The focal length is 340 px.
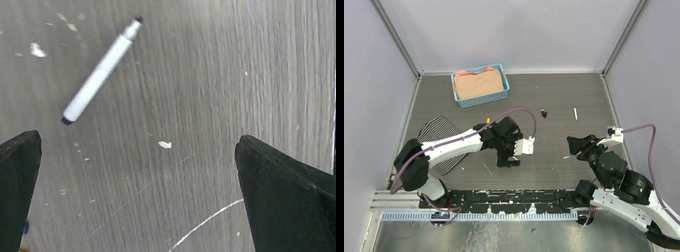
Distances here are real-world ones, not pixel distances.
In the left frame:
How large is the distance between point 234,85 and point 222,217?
0.336ft

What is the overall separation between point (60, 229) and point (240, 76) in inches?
6.93

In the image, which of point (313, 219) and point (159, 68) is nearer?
point (313, 219)

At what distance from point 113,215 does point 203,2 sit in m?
0.17

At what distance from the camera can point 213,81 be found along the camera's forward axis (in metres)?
0.22

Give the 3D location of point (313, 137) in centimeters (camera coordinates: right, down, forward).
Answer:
(9.8, 0.7, 24.1)

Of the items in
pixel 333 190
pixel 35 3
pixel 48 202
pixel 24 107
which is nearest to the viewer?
pixel 333 190

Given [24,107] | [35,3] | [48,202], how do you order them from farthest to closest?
[48,202]
[24,107]
[35,3]

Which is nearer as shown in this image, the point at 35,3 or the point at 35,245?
the point at 35,3

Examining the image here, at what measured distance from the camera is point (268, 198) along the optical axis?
0.398 ft

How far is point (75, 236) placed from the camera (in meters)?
0.27

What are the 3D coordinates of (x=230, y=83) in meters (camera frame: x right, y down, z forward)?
(0.040, -0.028, 0.225)

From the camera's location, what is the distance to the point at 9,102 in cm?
22.4

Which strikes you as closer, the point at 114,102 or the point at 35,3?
the point at 35,3

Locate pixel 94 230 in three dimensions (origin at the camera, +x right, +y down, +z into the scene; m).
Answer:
(-0.057, 0.080, 0.266)

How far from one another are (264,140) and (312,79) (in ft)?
0.17

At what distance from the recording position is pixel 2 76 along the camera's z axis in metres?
0.22

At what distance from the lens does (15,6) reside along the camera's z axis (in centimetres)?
20.1

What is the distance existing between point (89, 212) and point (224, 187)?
0.10m

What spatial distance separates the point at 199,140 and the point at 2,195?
0.15 m

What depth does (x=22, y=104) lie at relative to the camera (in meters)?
0.23

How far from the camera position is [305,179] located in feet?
0.33

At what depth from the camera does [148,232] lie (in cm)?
26.8
